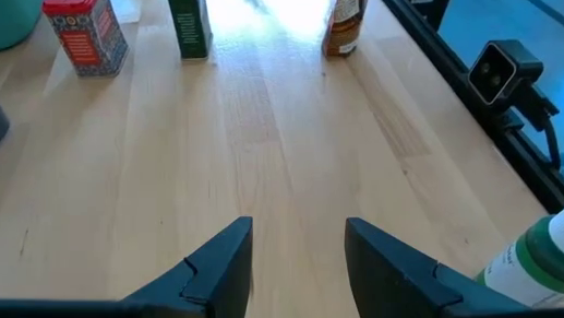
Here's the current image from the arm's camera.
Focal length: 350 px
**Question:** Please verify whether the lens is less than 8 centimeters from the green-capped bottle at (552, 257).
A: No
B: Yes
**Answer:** A

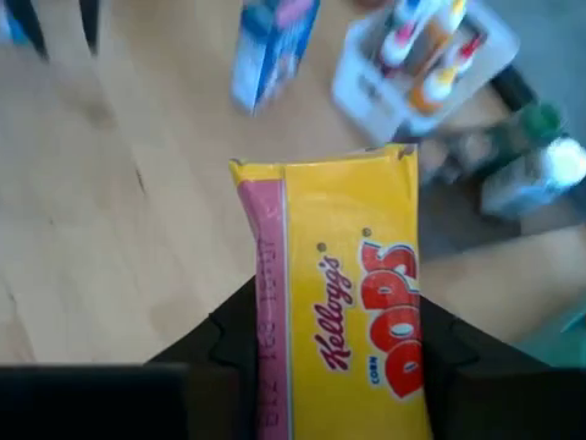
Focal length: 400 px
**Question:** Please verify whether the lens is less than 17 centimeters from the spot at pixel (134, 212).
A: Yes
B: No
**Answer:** B

